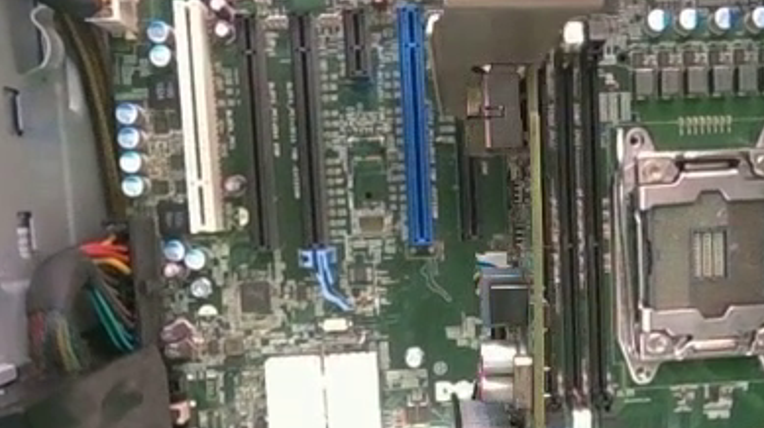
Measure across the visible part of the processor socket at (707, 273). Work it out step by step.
Actual size ~ 8.3 cm
Endpoints: (704, 152), (710, 358)
Size in pixels = sqrt((710 - 704)**2 + (358 - 152)**2) = 206 px
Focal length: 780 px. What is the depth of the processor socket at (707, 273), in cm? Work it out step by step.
Distance = focal length * actual size / size in pixels = 780 * 8.3 / 206 = 31.4 cm
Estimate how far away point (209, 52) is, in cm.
29.1
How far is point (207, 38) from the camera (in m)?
0.290
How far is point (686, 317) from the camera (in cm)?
31.0
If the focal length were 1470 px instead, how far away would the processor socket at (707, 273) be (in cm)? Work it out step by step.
Distance = focal length * actual size / size in pixels = 1470 * 8.3 / 206 = 59.2 cm
